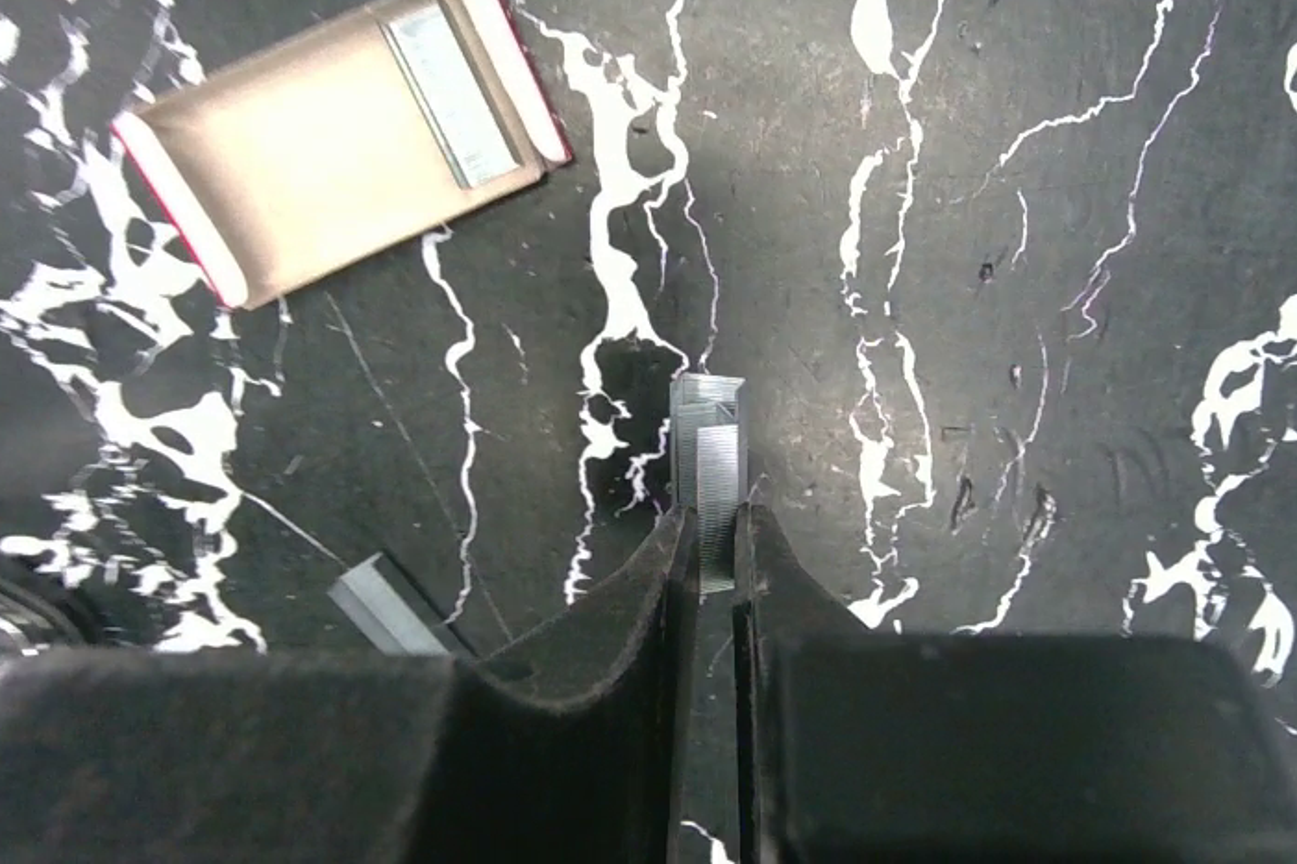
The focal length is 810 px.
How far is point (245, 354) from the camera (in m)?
0.172
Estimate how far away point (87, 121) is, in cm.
15.6
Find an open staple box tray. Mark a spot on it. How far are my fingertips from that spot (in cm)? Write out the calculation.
Where the fingertips would meet: pixel (715, 523), depth ≈ 14.9 cm
Open staple box tray: pixel (333, 134), depth ≈ 15.7 cm
Ahead = object depth - fingertip depth = 15.7 - 14.9 = 0.8 cm
Right of the fingertips ≈ -7.6 cm
Down from the fingertips ≈ -7.6 cm
Distance = √(ahead² + right² + down²) = √(0.8² + (-7.6)² + (-7.6)²) = 10.8 cm
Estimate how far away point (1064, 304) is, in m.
0.188
